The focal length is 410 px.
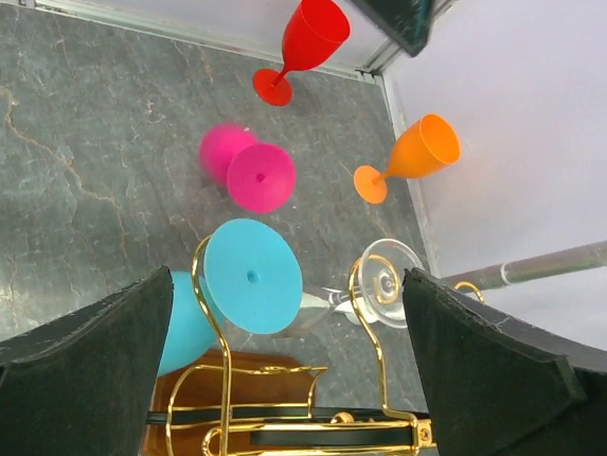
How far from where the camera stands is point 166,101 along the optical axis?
597 mm

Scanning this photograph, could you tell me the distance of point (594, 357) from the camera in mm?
73

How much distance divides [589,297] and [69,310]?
63.9 centimetres

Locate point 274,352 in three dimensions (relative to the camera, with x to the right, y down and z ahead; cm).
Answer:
(-3.8, 16.7, 55.0)

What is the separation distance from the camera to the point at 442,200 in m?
0.754

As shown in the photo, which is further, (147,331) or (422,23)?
(422,23)

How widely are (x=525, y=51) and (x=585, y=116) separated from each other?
14.5cm

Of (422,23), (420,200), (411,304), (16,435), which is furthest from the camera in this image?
(420,200)

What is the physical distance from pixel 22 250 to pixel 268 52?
51.5 cm

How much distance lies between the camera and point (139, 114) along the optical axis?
1.867 ft

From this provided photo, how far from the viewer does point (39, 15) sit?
1.786 feet

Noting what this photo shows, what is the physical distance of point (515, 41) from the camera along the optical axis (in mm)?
652

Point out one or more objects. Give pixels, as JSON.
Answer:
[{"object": "clear wine glass", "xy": [387, 287]}, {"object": "red glass", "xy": [307, 42]}]

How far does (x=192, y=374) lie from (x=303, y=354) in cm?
16.1

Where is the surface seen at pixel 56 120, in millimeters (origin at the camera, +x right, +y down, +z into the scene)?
(-310, -135, 508)

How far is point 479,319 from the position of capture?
0.319ft

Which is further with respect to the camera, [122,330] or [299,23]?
[299,23]

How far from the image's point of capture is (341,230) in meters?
0.681
